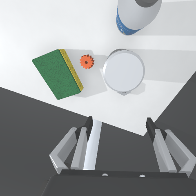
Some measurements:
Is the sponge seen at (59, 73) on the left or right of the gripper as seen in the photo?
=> left
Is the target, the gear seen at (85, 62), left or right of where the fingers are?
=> left
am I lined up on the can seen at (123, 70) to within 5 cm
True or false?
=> false
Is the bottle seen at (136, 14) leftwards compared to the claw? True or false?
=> false
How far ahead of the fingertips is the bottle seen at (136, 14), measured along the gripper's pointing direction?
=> approximately 0.014 m
